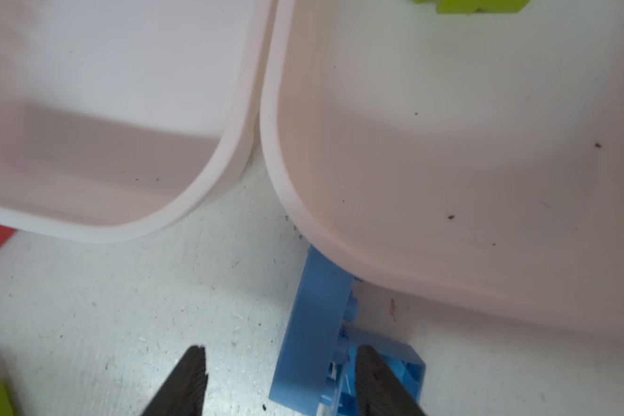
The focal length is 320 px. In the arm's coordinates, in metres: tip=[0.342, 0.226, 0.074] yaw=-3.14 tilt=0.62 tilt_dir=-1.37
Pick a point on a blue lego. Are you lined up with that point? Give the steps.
Blue lego: at (318, 323)
Spot straight below the gripper: (285, 328)
Gap right in the image ≈ 0.014 m
Gap up in the image ≈ 0.002 m
Image right, in the arm's axes = (cos(yaw), sin(yaw)) = (cos(-3.14), sin(-3.14)) = (-1.000, -0.002)
Image up, in the arm's axes = (-sin(yaw), cos(yaw)) = (0.002, -1.000)
Move = gap right * image right + gap up * image up = 0.014 * (-1.000, -0.002) + 0.002 * (0.002, -1.000) = (-0.014, -0.002) m
Goal = tip + move = (0.342, 0.226) + (-0.014, -0.002) = (0.328, 0.224) m
Length of the move = sqrt((-0.014)^2 + (-0.002)^2) = 0.014 m
Lined up (within 0.02 m)? 0.014 < 0.02, so yes
